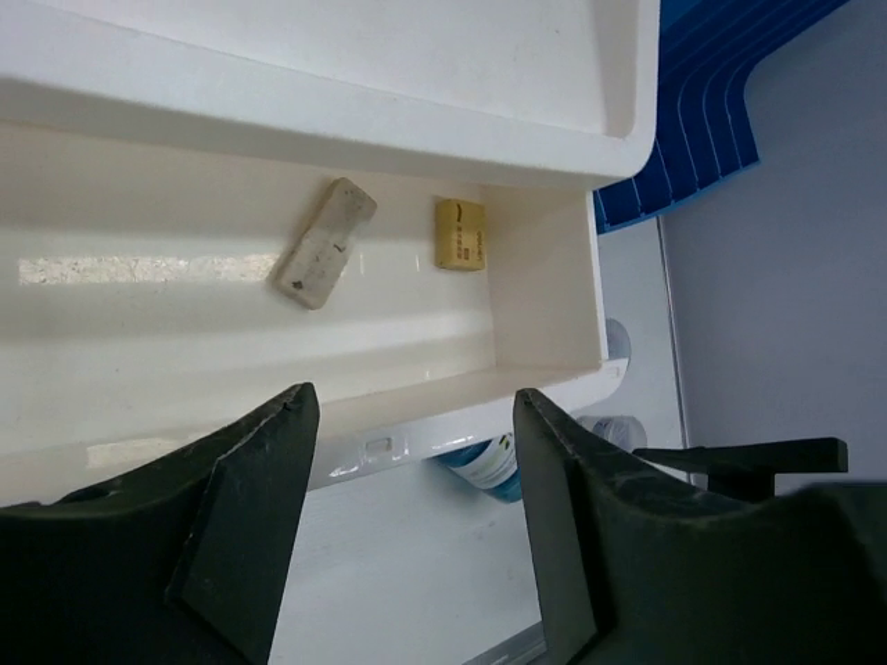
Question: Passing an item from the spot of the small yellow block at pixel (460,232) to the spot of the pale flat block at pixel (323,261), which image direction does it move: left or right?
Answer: left

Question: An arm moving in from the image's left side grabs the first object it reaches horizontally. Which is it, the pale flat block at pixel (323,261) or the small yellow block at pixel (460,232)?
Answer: the pale flat block

